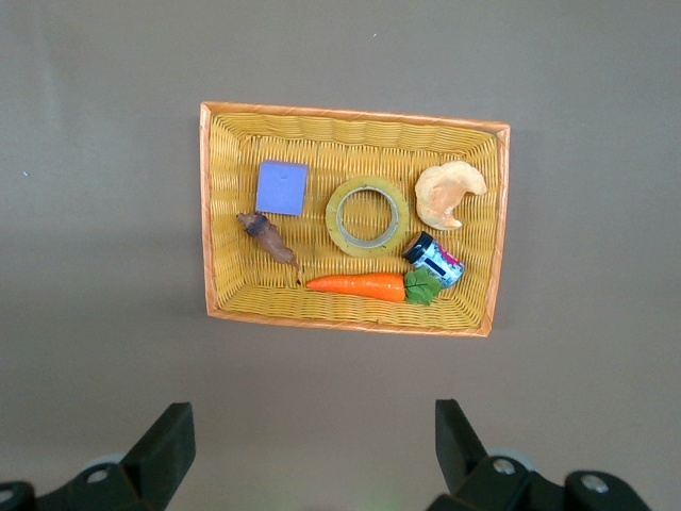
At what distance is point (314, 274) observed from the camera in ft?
2.00

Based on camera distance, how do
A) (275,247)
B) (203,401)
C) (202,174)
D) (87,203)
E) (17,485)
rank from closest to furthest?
(17,485) → (202,174) → (275,247) → (87,203) → (203,401)

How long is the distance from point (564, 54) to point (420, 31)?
0.654 ft

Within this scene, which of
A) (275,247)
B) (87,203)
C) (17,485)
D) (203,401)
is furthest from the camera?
(203,401)

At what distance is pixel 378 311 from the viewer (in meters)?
0.58

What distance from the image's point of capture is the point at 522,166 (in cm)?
58.3

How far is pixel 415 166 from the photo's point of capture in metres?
0.58

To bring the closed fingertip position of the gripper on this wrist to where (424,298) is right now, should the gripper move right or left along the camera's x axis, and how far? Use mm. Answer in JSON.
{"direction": "right", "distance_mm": 125}

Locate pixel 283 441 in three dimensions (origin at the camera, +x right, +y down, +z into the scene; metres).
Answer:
(-0.095, 0.294, 0.655)

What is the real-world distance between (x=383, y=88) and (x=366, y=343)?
1.214 ft

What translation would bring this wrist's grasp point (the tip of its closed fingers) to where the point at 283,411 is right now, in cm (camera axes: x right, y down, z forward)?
(-8.3, 18.3, 48.3)

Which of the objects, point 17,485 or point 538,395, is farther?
point 538,395

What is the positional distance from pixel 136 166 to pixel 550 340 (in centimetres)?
66.8

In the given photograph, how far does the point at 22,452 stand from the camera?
666mm

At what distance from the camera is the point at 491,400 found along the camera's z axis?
64.1cm

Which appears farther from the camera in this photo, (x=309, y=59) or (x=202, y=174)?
(x=309, y=59)

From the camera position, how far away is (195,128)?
0.58m

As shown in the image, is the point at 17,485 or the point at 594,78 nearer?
the point at 17,485

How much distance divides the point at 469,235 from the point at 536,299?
14.9 centimetres

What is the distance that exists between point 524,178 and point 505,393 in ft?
1.08

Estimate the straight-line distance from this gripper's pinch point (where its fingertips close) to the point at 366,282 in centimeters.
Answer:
43.0

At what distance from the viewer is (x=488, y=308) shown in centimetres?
55.9

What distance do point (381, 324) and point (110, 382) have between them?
1.448 ft

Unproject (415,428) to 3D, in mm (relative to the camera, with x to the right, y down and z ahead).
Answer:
(115, 271, 649)

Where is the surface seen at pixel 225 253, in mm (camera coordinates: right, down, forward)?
(-163, -5, 569)

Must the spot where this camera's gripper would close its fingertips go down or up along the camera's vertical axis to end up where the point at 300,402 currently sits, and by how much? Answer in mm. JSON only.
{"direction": "down", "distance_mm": 169}

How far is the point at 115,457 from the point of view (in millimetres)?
661
